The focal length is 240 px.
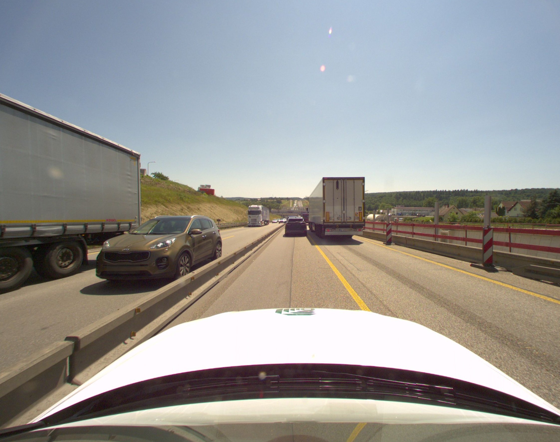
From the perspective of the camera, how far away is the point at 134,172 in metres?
9.29

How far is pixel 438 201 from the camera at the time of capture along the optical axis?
59.7ft

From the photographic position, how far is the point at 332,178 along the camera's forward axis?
47.4ft

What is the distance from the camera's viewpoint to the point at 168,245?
5992 millimetres

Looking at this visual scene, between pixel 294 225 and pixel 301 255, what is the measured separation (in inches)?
366

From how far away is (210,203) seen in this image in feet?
200

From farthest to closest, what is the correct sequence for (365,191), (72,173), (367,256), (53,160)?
1. (365,191)
2. (367,256)
3. (72,173)
4. (53,160)

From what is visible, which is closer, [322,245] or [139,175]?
[139,175]

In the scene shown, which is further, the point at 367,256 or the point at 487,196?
the point at 487,196

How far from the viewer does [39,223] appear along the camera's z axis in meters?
5.85

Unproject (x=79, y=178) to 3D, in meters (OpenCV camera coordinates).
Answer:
(-5.49, -1.15, 6.92)

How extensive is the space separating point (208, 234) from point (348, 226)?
1092 cm

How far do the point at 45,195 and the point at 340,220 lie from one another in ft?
41.1

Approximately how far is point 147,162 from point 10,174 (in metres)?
4.83

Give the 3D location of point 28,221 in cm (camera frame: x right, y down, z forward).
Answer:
(-555, 2, 567)

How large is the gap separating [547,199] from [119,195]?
101 metres

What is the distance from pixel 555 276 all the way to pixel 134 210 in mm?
12257

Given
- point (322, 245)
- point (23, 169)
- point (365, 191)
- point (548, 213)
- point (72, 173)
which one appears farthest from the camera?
point (548, 213)

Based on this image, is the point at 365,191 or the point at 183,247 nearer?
the point at 183,247

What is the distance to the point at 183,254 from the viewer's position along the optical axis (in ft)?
20.8

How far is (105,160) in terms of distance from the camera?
25.8 ft

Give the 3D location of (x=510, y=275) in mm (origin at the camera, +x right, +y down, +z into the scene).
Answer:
(5846, 1358, 5833)

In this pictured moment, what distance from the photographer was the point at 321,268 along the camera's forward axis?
7003 mm
